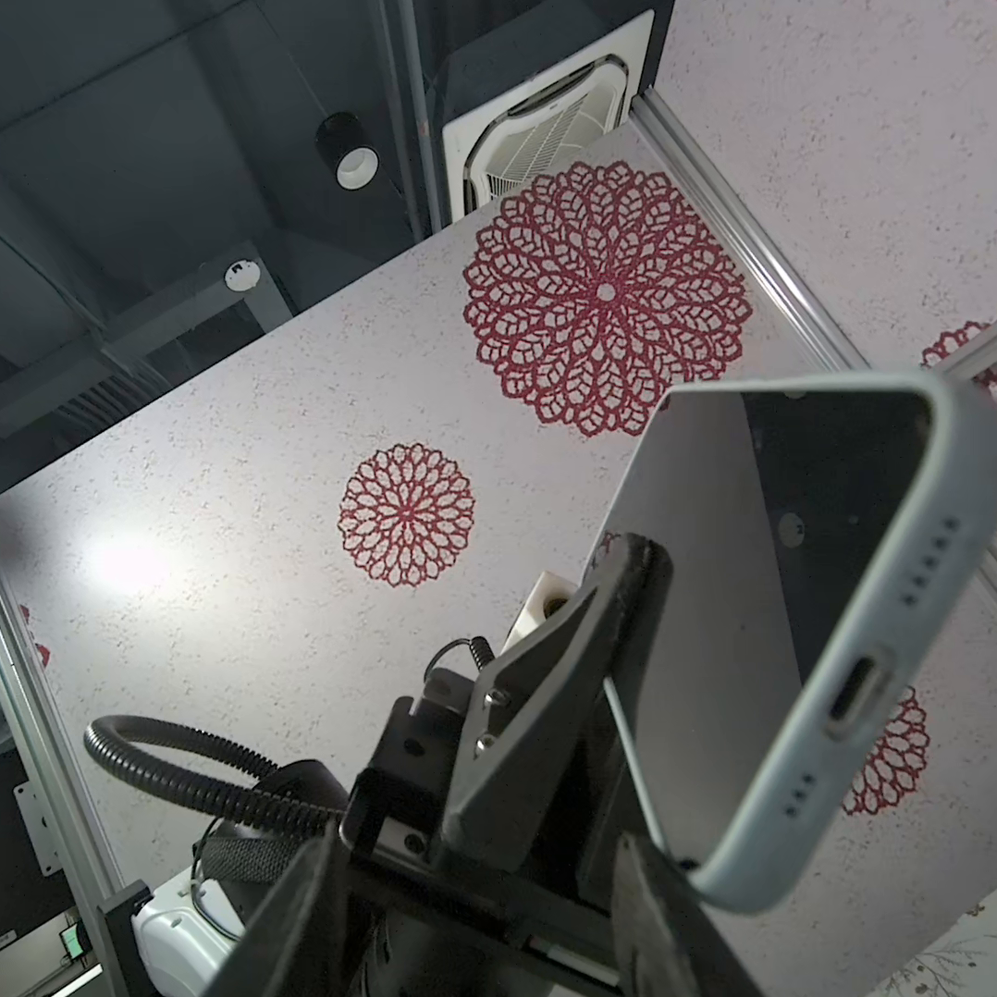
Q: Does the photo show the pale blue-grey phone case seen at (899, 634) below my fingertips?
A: No.
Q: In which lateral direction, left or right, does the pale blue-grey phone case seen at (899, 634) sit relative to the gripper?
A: Horizontally, the pale blue-grey phone case seen at (899, 634) is offset from the gripper to the right.
